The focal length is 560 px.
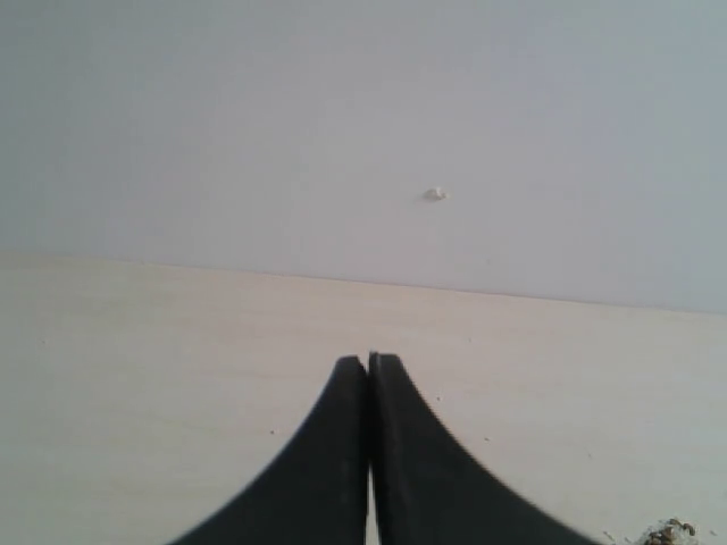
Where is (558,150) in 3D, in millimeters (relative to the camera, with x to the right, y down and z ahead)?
(227, -112, 647)

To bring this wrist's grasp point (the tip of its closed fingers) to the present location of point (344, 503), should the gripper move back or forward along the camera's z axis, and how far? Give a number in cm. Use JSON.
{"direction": "back", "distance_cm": 5.3}

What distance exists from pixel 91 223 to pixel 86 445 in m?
0.32

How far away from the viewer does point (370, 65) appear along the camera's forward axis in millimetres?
588

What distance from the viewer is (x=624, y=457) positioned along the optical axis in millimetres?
467

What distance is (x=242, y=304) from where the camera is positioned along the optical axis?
0.61 meters

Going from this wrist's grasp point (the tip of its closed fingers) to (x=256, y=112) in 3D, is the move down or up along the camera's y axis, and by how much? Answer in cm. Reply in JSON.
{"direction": "up", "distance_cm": 17.6}

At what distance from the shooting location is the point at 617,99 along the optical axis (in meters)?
0.62

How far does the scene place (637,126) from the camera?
2.102 ft

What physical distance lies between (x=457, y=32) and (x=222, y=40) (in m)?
0.24

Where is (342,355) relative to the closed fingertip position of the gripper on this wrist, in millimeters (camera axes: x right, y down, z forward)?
(-20, 74, 427)

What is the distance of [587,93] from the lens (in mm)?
619

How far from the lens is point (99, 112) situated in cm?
59.0

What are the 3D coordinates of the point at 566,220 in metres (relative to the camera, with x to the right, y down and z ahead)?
(0.251, -0.032, 0.687)

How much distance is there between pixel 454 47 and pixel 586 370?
0.36m

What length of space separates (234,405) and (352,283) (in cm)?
27.2

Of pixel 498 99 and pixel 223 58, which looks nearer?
pixel 223 58

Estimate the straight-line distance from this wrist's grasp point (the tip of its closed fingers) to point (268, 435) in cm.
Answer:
34.1

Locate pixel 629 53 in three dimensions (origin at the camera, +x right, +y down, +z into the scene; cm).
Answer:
(28.7, -20.7, 60.3)

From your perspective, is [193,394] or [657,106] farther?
[657,106]

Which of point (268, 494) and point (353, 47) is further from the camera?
point (353, 47)

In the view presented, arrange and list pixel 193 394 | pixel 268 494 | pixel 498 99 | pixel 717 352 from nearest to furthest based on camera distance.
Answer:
pixel 268 494 → pixel 193 394 → pixel 498 99 → pixel 717 352

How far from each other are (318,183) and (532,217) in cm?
26.3

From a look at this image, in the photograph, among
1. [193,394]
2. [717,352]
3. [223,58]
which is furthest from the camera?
[717,352]

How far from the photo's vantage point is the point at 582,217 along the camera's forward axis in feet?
2.25

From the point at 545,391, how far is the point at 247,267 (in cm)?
36.6

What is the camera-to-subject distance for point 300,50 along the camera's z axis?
576 mm
